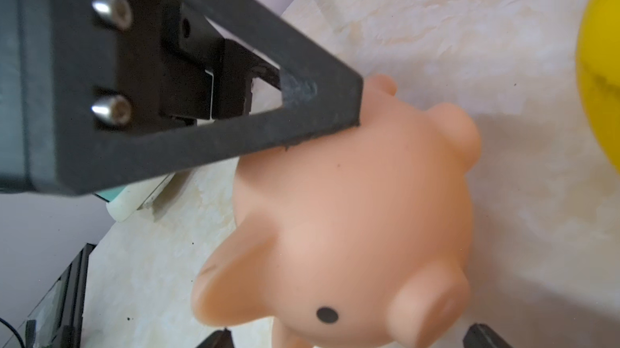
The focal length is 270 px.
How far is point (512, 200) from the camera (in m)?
0.149
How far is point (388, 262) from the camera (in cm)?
8.1
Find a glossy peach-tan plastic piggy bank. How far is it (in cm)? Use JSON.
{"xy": [342, 257], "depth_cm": 8.0}
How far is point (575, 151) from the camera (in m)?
0.144
